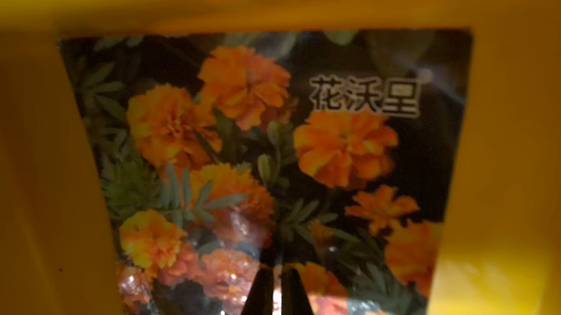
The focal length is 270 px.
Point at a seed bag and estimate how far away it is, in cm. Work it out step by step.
Position in the image: (254, 147)
Edges: (104, 199), (449, 198)
Span in pixels = sqrt((449 - 104)^2 + (199 - 198)^2) = 345 px
Real span ≈ 12.4 cm
Distance from the camera = focal length * real span / span in pixels = 270 * 12.4 / 345 = 9.7 cm
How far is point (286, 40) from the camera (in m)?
0.083
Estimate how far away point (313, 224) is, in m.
0.091
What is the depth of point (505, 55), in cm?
7.4
